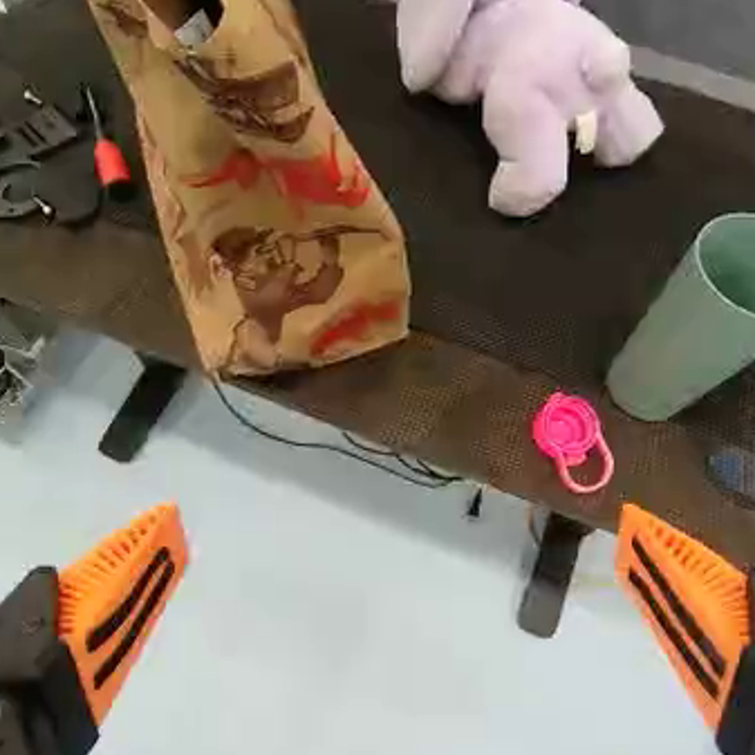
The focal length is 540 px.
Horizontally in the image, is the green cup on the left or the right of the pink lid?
right

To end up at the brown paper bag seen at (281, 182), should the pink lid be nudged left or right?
left

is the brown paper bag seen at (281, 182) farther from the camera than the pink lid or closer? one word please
closer

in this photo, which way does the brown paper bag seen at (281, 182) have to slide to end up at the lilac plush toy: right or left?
right

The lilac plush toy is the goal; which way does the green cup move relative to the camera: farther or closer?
farther

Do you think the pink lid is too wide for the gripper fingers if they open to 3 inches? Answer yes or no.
no

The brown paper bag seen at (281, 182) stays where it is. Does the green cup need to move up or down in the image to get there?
up

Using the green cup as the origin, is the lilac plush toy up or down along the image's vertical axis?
up

